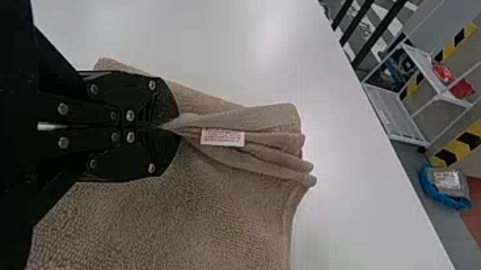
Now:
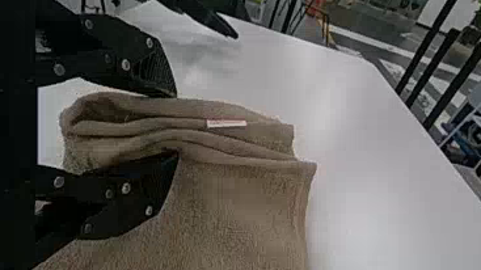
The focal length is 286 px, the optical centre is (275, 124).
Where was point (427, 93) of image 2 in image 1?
[369, 21]
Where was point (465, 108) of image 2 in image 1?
[400, 37]
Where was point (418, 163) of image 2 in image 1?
[324, 67]
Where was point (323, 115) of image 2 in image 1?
[242, 20]
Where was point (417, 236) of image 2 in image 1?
[306, 117]
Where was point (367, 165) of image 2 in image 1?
[276, 65]
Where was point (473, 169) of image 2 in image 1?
[398, 94]
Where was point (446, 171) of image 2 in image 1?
[347, 75]
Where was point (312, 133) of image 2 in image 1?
[228, 34]
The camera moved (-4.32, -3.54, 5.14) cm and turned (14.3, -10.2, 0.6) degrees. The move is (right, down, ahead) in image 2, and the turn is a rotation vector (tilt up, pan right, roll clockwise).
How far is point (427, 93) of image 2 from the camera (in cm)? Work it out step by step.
Same point in image 1: (369, 21)
Lens distortion: small
Without the rotation = (369, 21) rotated by (-14.3, 10.2, -0.6) degrees = (421, 91)
Parallax in x = 421 - 427 = -6 px, too small to triangulate
Depth by eye ≈ 350.7 cm
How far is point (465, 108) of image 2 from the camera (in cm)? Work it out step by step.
Same point in image 1: (400, 37)
Lens distortion: small
Without the rotation = (400, 37) rotated by (-14.3, 10.2, -0.6) degrees = (458, 105)
Parallax in x = 458 - 465 = -7 px, too small to triangulate
Depth by eye ≈ 236.0 cm
